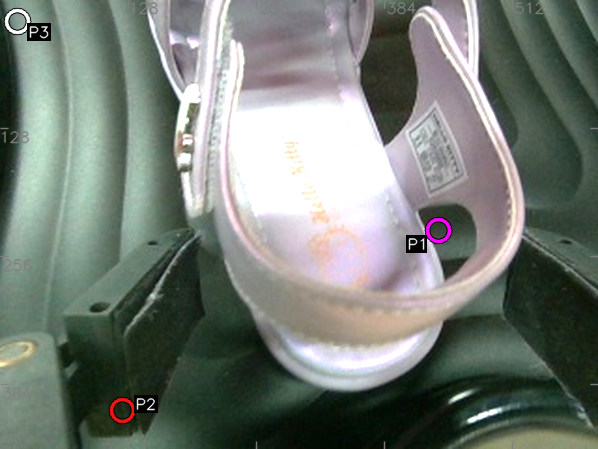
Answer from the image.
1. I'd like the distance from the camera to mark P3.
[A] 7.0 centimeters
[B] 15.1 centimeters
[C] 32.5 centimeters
B
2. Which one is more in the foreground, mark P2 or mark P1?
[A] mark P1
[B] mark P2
B
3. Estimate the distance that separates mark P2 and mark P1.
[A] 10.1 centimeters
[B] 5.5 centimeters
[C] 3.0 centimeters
A
